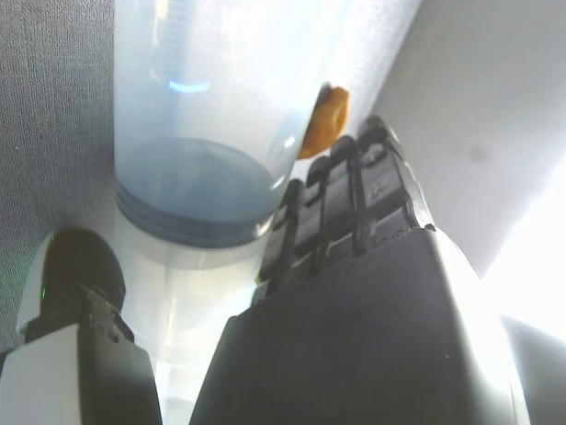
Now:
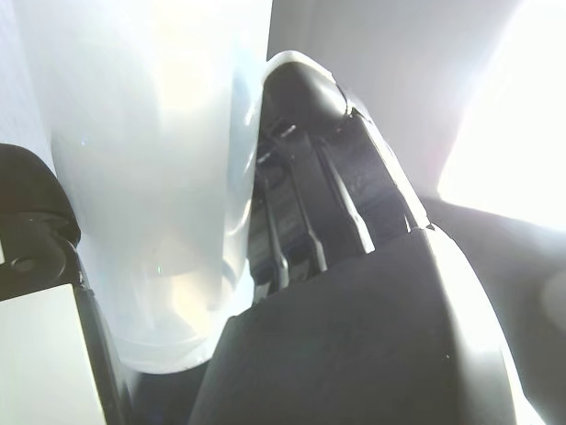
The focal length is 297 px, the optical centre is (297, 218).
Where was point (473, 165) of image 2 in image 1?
[518, 273]
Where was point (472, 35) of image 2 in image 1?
[537, 158]
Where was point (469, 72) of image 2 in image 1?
[529, 189]
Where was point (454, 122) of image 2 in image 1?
[506, 230]
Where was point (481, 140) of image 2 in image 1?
[529, 250]
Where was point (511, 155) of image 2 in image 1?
[556, 270]
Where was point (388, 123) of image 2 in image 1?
[442, 220]
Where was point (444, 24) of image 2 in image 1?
[513, 145]
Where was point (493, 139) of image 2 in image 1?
[541, 252]
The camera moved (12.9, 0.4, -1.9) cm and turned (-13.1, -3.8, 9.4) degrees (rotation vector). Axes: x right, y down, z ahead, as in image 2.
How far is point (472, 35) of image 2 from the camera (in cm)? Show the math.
In image 1: (537, 158)
Lens distortion: small
Without the rotation = (537, 158) rotated by (13.1, 3.8, -9.4) degrees = (576, 28)
Disparity in x = 576 - 472 = 104 px
Pixels from centre = 576 - 297 = 279 px
Depth = (focal length × move right - pixels from centre × move ahead) / disparity = (297 × 12.9 - 279 × (-1.9)) / 104 = (3831.3 - (-530.1)) / 104 = 4361.4 / 104 = 41.9 cm
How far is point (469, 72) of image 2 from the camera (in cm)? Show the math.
In image 1: (529, 189)
Lens distortion: small
Without the rotation = (529, 189) rotated by (13.1, 3.8, -9.4) degrees = (565, 69)
Disparity in x = 565 - 469 = 96 px
Pixels from centre = 565 - 297 = 268 px
Depth = (focal length × move right - pixels from centre × move ahead) / disparity = (297 × 12.9 - 268 × (-1.9)) / 96 = (3831.3 - (-509.2)) / 96 = 4340.5 / 96 = 45.2 cm
